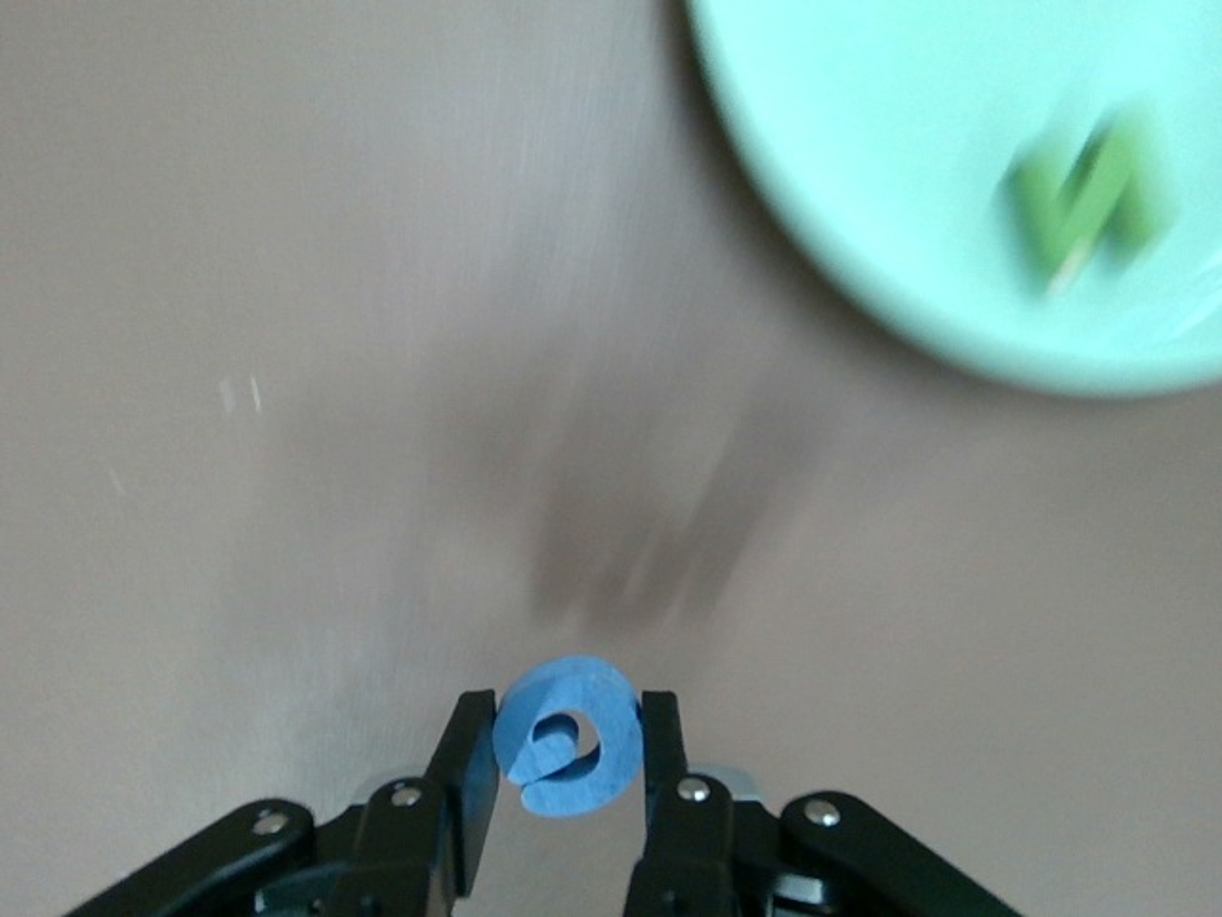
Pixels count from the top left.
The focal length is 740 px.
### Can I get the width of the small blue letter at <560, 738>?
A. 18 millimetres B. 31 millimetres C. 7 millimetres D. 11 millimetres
B

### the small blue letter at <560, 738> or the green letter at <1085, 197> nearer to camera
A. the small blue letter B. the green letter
A

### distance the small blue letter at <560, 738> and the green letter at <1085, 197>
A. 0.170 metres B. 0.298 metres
A

